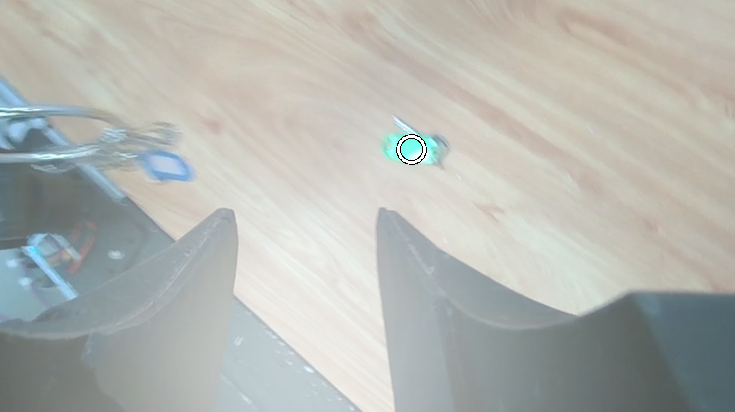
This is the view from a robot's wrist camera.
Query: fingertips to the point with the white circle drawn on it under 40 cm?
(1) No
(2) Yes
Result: (2) Yes
